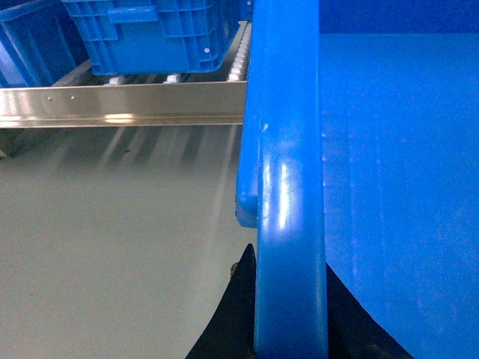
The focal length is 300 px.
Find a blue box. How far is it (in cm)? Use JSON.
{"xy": [140, 37], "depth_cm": 68.0}
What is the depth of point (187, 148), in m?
1.073
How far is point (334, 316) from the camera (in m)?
0.068
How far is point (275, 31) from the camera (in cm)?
8.4
